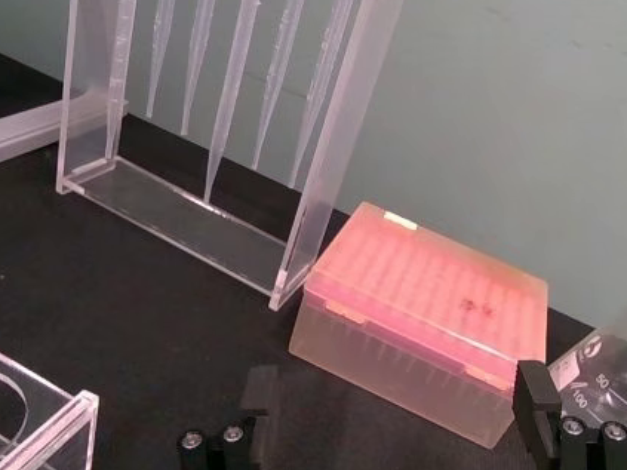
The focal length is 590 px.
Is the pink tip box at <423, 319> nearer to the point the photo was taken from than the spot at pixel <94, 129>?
yes

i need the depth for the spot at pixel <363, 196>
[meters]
0.772 meters

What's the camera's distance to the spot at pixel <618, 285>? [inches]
27.5 inches

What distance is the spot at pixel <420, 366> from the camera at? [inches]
11.0 inches

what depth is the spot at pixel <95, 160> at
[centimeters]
37.2 centimeters

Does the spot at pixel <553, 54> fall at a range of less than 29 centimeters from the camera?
no

